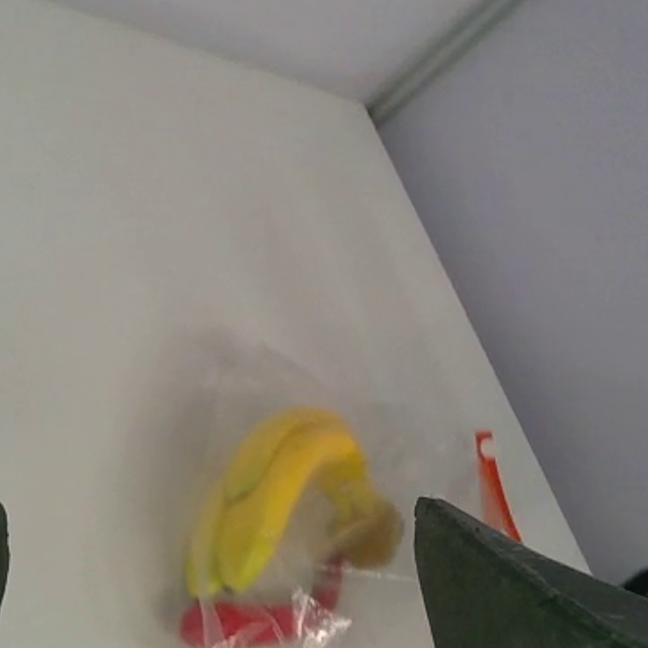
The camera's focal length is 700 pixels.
Distance from the fingertips to the banana at (300, 447): twenty-seven centimetres.
